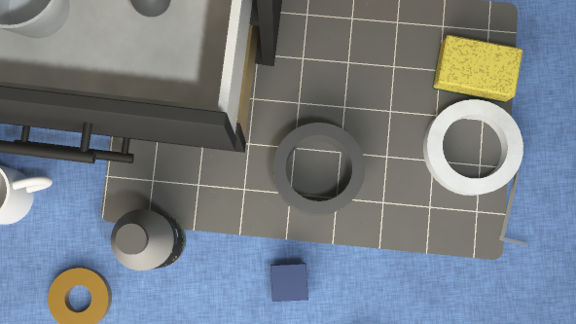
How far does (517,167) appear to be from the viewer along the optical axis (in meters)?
0.86

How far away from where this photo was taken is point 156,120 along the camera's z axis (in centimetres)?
57.4

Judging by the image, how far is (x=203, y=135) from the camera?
0.63 m

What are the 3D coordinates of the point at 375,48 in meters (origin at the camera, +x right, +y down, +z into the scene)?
(0.107, -0.140, 0.896)

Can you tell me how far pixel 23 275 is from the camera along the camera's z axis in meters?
0.86

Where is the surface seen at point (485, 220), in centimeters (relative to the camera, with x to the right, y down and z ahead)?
(23.4, 6.9, 87.3)

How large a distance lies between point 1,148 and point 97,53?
143mm

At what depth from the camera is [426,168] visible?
2.885ft

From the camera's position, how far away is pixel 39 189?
0.85 meters

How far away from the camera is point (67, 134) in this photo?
88.0cm

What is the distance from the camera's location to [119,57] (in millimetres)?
714

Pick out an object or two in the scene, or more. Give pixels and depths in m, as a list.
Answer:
- sponge [477,68]: 0.855 m
- block [289,282]: 0.822 m
